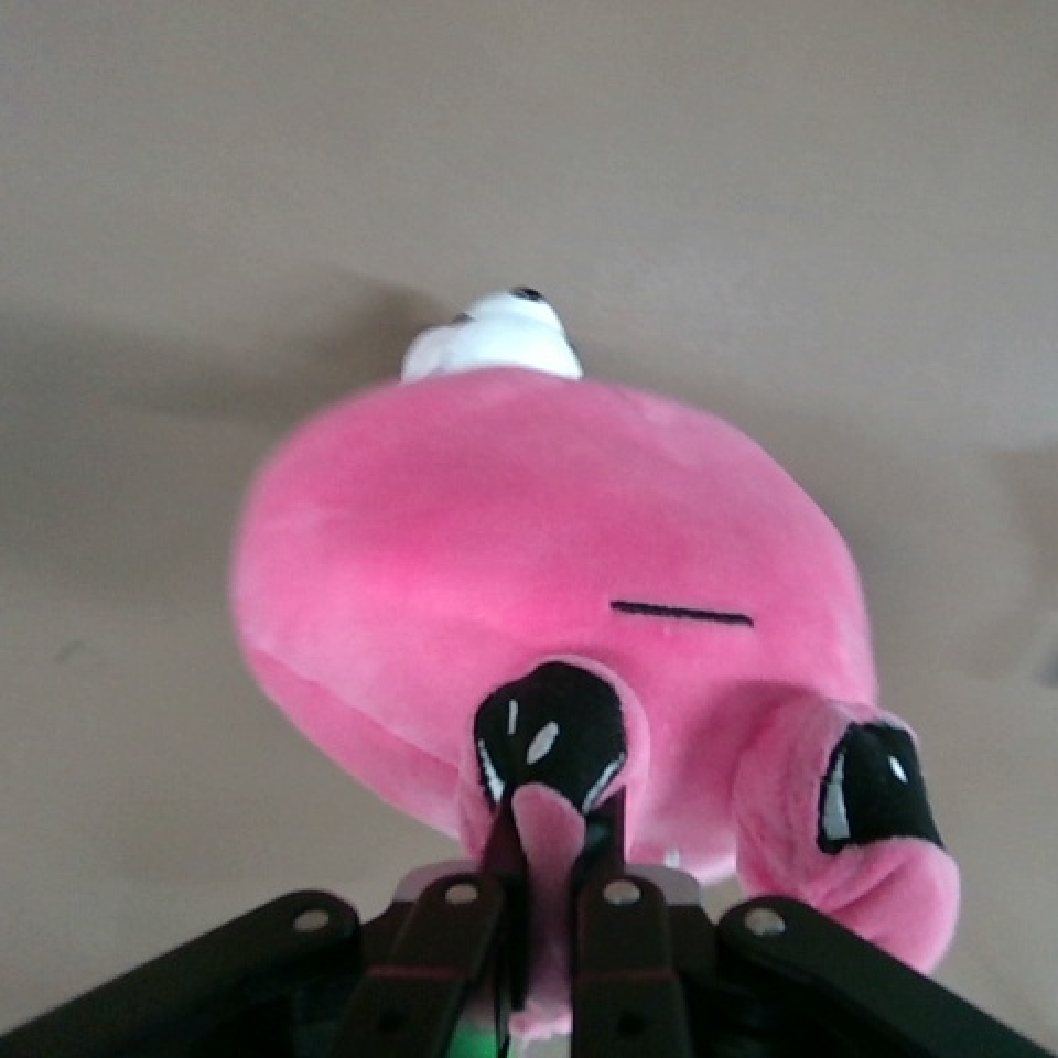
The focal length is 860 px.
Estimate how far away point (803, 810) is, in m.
0.16
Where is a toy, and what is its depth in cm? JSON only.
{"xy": [543, 589], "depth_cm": 18.4}
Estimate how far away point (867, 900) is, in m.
0.15
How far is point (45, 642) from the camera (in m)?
0.55
